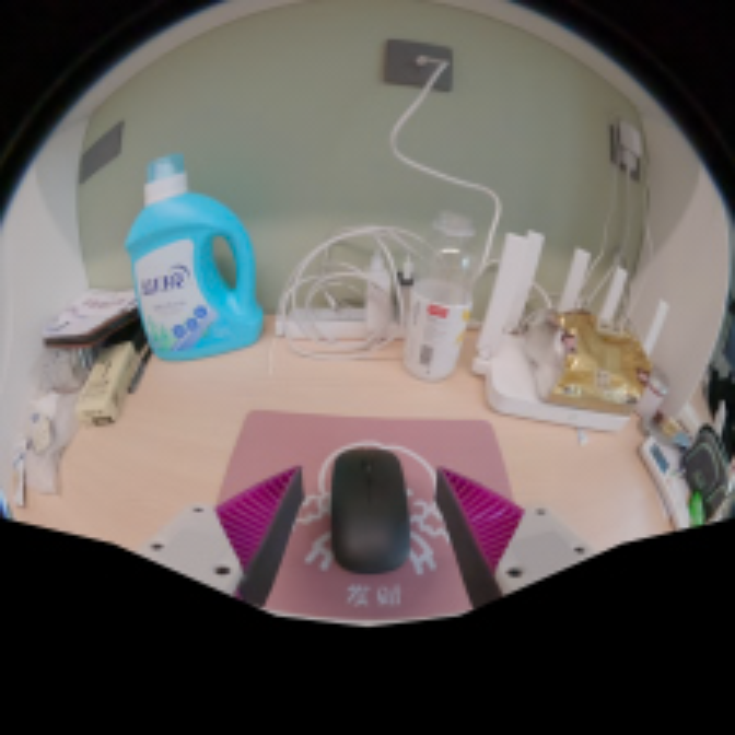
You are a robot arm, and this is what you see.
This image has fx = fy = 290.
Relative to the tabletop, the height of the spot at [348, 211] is 0.165 m.
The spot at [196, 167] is 0.259 m above the tabletop.
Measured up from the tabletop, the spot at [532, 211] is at 0.206 m.
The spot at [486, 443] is 0.000 m above the tabletop.
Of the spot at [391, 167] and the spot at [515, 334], the spot at [515, 334] is lower.
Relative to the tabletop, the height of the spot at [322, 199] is 0.181 m.
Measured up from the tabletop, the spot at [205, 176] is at 0.240 m.
